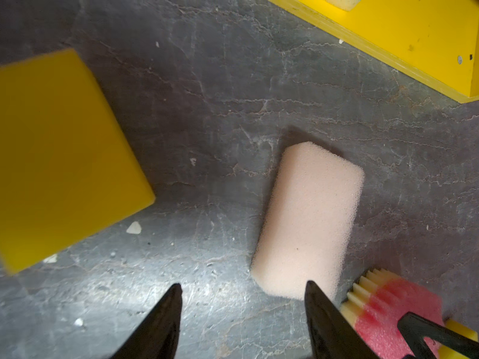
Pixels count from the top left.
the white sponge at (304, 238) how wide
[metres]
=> ~0.073 m
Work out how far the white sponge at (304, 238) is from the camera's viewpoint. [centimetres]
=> ~15.7 cm
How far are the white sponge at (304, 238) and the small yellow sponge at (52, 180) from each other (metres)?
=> ~0.159 m
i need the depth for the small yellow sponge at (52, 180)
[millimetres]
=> ~100 mm
